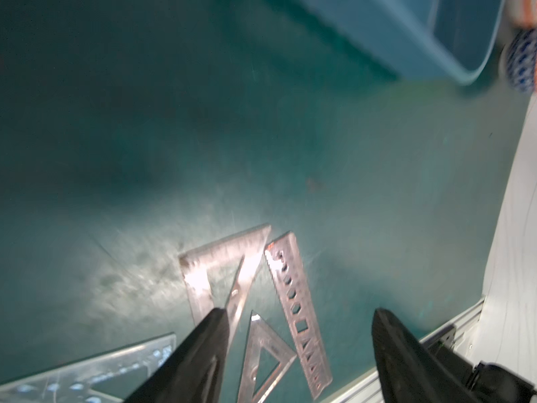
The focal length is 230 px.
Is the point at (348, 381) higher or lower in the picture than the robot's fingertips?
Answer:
lower
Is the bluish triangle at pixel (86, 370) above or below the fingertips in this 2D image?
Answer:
below
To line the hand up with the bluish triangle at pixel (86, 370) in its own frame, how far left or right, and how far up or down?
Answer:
left 0.129m / down 0.060m
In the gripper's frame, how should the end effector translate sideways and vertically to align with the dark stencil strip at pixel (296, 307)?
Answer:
left 0.005m / down 0.106m
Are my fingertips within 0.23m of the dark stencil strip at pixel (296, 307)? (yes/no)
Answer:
yes
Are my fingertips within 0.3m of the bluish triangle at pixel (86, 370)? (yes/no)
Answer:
yes
